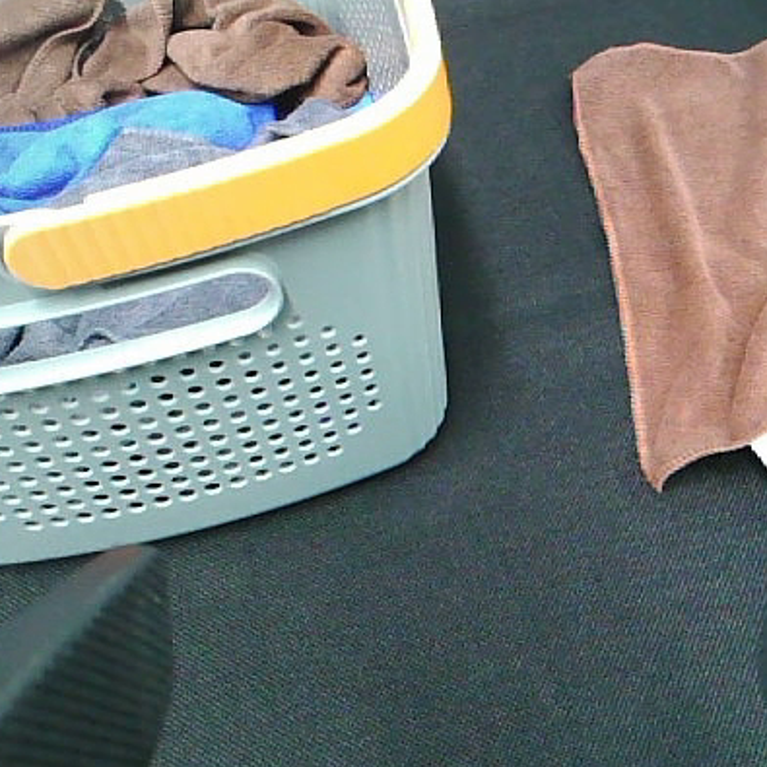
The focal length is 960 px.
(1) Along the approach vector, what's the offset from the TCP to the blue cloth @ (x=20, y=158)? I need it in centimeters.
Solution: ~39 cm
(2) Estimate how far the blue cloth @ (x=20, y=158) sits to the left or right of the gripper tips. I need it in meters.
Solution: left by 0.21 m
